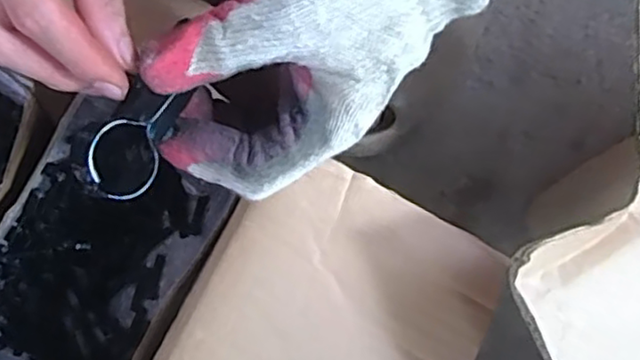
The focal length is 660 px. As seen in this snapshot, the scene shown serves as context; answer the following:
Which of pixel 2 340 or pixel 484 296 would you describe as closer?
pixel 484 296

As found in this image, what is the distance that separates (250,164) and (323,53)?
2.13 inches

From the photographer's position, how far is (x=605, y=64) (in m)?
0.556

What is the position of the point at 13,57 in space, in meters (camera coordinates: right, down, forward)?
(-0.118, -0.048, 0.236)

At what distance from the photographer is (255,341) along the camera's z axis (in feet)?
1.056

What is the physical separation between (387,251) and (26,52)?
0.202 meters

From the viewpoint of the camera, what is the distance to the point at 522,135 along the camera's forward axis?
0.532 metres

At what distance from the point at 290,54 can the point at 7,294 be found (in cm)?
27.5

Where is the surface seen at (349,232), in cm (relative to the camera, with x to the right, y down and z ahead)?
(1.2, 2.6, 34.3)

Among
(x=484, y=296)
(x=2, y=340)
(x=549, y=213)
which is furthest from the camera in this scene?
(x=549, y=213)

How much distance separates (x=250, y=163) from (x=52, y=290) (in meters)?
0.224

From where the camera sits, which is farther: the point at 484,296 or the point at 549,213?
the point at 549,213

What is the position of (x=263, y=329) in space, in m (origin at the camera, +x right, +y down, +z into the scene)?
(-0.029, 0.073, 0.324)

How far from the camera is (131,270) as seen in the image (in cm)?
43.6

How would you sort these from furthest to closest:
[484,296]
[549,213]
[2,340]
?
[549,213] → [2,340] → [484,296]

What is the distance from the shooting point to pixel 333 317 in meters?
0.333

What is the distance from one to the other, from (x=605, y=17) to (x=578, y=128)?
98mm

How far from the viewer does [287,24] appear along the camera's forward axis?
0.242 metres

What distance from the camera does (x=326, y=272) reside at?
1.104ft

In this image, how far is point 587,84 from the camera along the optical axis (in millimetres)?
551

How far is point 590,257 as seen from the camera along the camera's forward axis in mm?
331

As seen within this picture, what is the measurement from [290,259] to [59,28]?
16.4 cm
